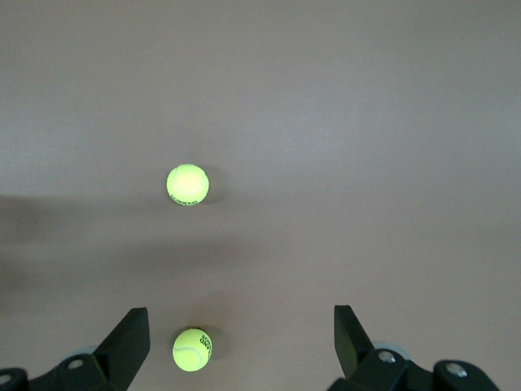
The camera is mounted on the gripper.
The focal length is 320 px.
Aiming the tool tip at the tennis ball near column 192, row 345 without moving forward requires 0.102 m left and 0.229 m down.
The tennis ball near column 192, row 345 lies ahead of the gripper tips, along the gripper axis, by 0.335 m.
